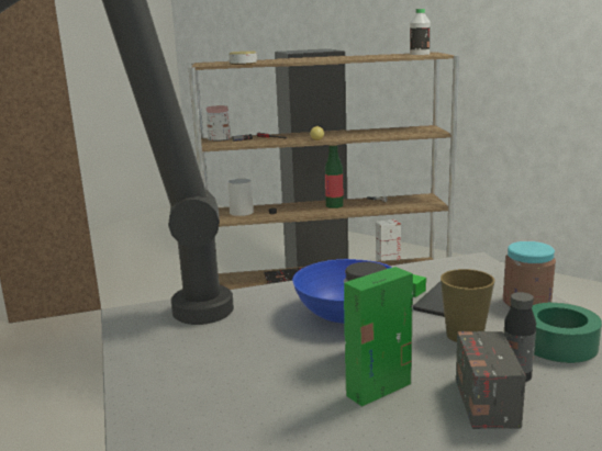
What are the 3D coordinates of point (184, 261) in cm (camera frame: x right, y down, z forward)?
(-20.3, 6.4, 117.2)

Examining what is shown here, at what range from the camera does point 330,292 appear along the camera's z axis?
1.250 metres

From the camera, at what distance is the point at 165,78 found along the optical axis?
1.079 m

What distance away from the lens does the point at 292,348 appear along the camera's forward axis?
108.1cm

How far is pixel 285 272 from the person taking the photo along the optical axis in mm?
2380

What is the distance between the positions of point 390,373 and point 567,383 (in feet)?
0.843

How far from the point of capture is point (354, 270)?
997 mm

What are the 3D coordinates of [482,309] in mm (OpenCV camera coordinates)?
(287, 134, 1048)

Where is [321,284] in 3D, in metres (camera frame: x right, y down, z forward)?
(0.038, 0.111, 1.251)

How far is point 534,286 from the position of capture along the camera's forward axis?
115.1 cm

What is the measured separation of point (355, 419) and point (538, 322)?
34.7 cm

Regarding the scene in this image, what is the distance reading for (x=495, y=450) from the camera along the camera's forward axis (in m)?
0.809

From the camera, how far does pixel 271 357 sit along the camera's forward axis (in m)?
1.056

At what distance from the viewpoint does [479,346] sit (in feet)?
2.961
